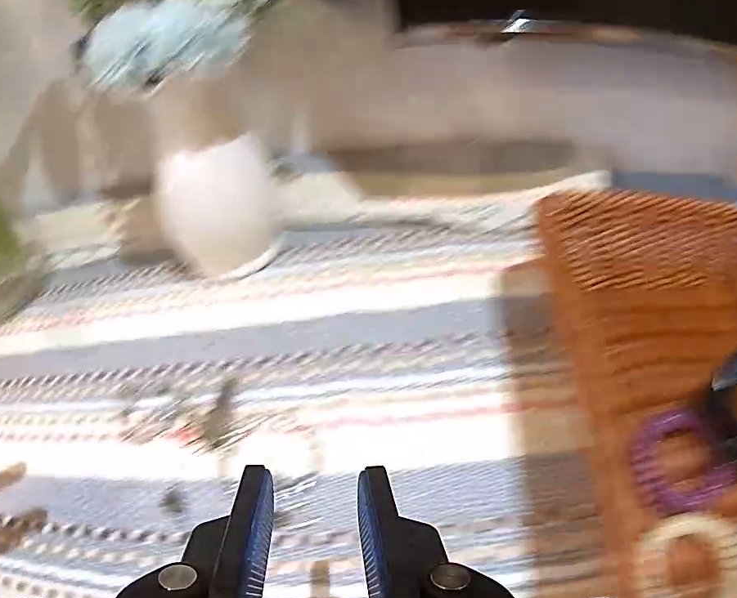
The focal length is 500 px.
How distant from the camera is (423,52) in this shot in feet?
1.324

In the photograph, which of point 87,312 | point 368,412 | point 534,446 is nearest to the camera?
point 534,446

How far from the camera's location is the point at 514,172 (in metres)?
0.433

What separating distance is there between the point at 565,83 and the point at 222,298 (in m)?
0.359

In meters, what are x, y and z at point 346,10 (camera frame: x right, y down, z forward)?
(-0.013, -0.246, 0.377)

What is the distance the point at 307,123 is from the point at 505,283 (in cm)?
23.8

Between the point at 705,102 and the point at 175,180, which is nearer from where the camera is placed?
the point at 175,180

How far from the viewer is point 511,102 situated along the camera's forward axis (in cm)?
42.9

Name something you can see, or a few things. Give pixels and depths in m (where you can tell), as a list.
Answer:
- brown wicker basket [640,298]: 0.301 m
- white coil bracelet [693,576]
- purple coil bracelet [678,461]

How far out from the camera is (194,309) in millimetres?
371

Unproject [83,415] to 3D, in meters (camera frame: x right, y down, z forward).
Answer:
(-0.194, 0.077, 0.299)

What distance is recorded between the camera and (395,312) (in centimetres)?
33.8

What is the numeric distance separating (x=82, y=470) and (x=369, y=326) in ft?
0.686

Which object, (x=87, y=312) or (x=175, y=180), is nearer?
(x=175, y=180)

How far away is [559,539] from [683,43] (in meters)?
0.339

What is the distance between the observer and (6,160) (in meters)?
0.448

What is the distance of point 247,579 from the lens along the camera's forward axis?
0.248ft

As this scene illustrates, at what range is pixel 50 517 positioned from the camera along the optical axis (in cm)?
23.7
